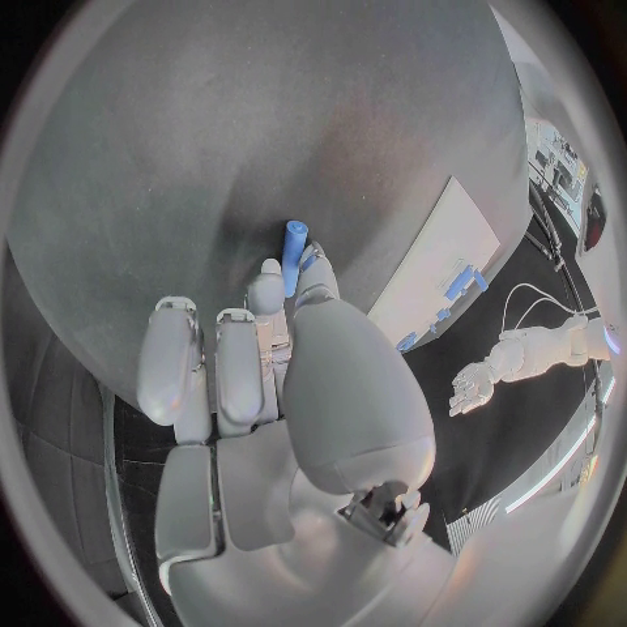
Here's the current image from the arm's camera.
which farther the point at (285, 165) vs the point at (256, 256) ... The point at (256, 256)
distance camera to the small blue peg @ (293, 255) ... 12cm
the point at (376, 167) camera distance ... 10cm
